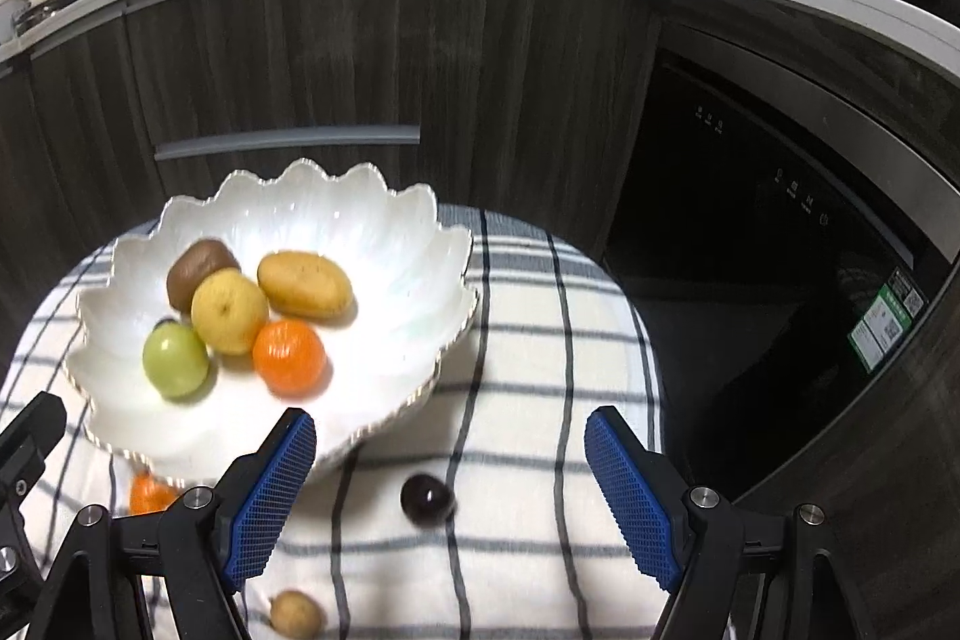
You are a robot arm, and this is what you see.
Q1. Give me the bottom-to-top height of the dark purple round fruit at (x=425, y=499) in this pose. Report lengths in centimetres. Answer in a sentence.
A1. Its top is 2.3 cm up.

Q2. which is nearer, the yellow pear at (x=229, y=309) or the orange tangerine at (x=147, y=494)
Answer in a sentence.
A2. Pretty sure it's the orange tangerine.

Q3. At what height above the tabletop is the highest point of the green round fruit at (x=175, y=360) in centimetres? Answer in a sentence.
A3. It reaches 5.2 cm.

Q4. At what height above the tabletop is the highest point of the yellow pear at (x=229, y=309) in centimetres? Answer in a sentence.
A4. Its top is 6.9 cm up.

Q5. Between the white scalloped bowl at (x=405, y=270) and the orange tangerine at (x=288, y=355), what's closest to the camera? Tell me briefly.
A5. The orange tangerine, by the look of it.

